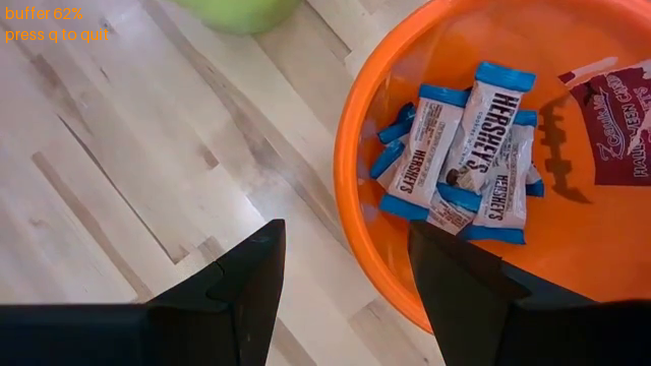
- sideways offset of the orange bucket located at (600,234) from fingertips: 14.2 cm right.
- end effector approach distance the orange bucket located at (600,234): 6.4 cm.
